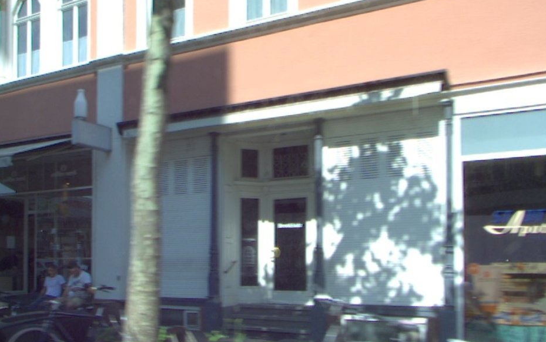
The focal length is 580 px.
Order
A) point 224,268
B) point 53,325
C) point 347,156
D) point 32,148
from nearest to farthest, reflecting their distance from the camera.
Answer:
point 53,325
point 347,156
point 224,268
point 32,148

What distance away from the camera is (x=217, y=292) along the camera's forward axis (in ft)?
36.3

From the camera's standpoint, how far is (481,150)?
31.1ft

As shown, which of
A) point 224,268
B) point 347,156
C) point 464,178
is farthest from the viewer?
point 224,268

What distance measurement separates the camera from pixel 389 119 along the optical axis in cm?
1036

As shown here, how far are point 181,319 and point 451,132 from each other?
243 inches

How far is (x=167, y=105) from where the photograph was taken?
607cm

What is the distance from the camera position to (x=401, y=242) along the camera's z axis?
999cm

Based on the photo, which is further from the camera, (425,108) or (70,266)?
(70,266)

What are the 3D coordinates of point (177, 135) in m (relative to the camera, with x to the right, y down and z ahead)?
(-1.95, -0.70, 11.82)

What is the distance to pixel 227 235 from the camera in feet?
37.9

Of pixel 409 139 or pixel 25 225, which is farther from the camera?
pixel 25 225

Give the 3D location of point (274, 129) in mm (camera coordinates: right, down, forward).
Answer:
(-4, -734, 11195)

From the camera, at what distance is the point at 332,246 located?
412 inches

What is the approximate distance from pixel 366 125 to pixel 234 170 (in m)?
2.92

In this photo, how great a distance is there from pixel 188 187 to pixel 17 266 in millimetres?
5930

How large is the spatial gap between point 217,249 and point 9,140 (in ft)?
21.4

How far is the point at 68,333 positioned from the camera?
6.40 meters

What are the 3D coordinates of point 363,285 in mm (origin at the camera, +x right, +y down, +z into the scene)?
(1552, 1913, 10142)

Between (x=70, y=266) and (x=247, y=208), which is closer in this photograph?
(x=70, y=266)

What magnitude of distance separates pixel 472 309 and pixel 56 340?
6404 mm

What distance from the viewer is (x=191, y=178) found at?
39.0ft

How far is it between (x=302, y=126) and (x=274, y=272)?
3.00 meters
